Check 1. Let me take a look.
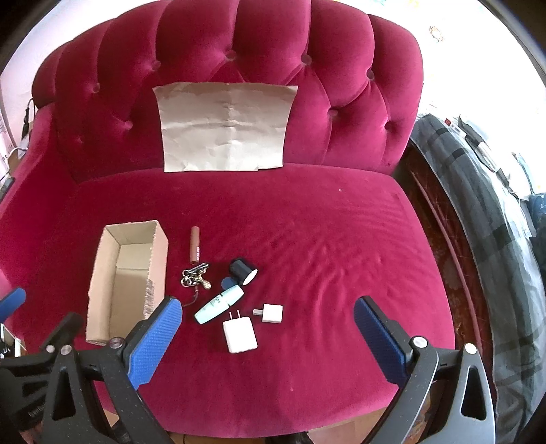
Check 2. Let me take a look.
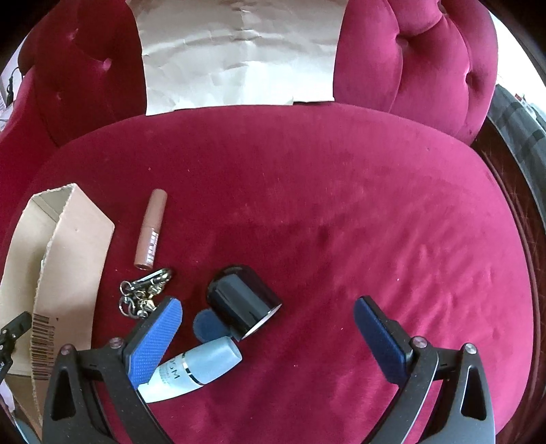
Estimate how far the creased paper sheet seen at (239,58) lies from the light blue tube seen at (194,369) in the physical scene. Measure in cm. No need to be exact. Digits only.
36
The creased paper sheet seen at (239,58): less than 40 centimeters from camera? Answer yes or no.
yes
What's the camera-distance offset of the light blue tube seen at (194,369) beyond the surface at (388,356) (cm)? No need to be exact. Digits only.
4
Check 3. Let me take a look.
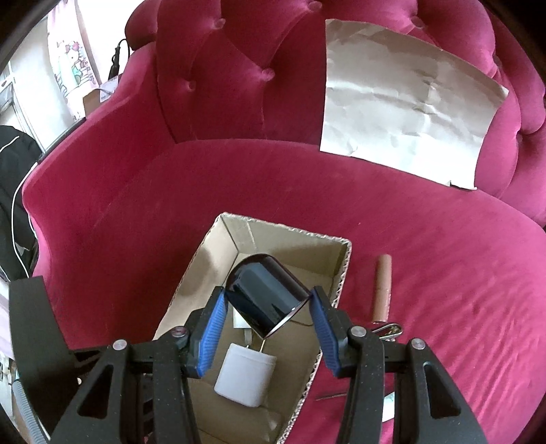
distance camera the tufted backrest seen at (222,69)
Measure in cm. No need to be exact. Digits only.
30
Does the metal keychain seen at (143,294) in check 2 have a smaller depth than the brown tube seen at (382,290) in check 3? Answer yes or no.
yes
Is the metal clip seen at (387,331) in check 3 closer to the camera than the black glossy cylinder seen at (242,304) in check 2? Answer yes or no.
no
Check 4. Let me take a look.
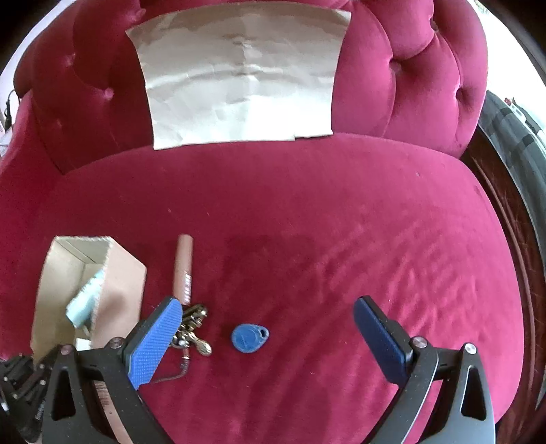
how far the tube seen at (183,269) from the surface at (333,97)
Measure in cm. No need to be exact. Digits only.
33
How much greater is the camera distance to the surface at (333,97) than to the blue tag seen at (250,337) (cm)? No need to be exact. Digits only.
10
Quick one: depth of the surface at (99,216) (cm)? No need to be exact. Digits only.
24
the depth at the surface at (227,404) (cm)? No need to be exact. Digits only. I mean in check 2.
11
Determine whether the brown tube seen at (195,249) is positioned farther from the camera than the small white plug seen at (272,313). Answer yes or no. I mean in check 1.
yes
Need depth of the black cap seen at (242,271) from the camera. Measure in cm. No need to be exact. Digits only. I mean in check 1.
33
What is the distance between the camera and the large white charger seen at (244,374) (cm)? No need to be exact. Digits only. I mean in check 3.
14
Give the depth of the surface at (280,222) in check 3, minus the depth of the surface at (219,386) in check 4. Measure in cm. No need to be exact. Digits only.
11
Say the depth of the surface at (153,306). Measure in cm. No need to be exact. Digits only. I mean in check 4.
18
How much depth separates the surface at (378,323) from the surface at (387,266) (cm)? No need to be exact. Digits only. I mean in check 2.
7
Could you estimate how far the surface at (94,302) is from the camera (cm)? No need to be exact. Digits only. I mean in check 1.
24
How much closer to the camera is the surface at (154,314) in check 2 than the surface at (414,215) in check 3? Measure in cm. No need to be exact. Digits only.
15
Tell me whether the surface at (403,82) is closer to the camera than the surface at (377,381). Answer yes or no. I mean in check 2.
no
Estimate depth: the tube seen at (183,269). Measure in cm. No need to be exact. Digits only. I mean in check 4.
19
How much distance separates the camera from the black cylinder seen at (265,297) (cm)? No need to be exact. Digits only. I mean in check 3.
10
